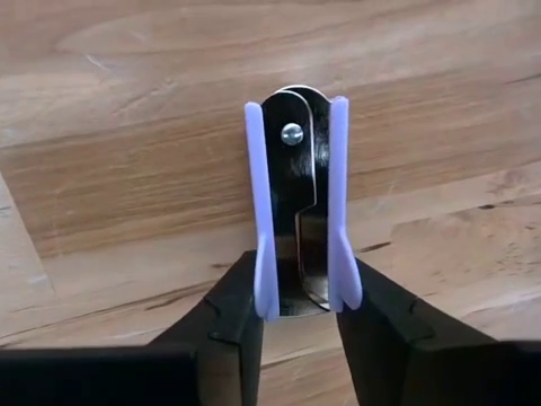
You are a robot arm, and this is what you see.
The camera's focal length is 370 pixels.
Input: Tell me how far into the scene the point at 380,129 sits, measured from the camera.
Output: 10.2 cm
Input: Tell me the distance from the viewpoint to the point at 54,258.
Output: 9.6 cm
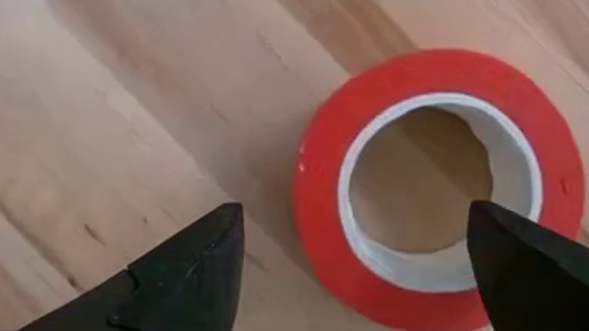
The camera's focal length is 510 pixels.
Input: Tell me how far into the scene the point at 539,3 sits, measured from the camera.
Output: 12.4 cm
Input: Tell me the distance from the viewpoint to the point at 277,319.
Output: 13.5 cm
